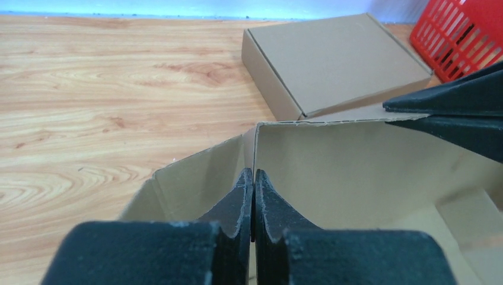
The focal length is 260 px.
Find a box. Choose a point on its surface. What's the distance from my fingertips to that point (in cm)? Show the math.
Where the fingertips would meet: pixel (253, 175), depth ~ 14.9 cm
Box: pixel (329, 65), depth ~ 38.8 cm
Ahead = object depth - fingertip depth = 38.8 - 14.9 = 23.9 cm
Right of the fingertips ~ 11.3 cm
Down from the fingertips ~ -13.8 cm
Distance = sqrt(ahead**2 + right**2 + down**2) = sqrt(23.9**2 + 11.3**2 + (-13.8)**2) = 29.8 cm
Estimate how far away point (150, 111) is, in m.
0.37
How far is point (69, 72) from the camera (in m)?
0.39
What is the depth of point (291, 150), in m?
0.18
